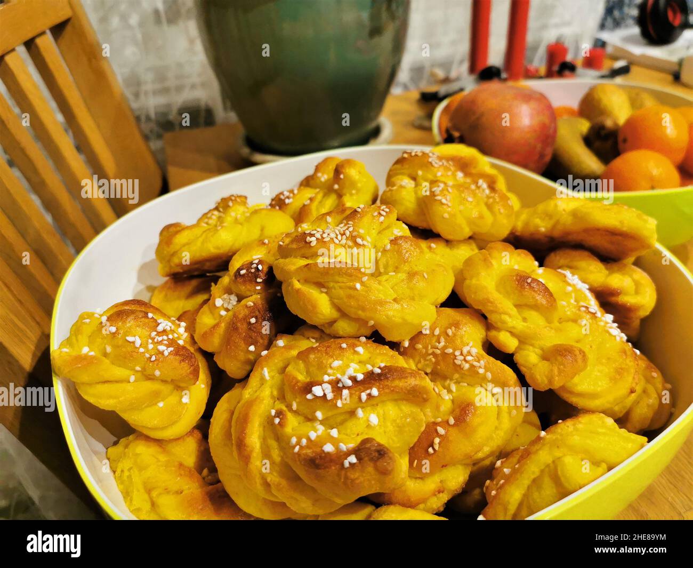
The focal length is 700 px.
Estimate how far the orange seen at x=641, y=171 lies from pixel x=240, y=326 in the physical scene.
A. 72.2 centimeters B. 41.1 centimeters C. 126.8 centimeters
B. 41.1 centimeters
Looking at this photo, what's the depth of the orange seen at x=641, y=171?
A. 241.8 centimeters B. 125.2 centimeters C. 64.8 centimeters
C. 64.8 centimeters
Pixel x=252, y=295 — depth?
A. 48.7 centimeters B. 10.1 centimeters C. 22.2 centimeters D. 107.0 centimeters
A. 48.7 centimeters
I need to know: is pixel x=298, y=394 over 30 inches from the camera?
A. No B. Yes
A. No
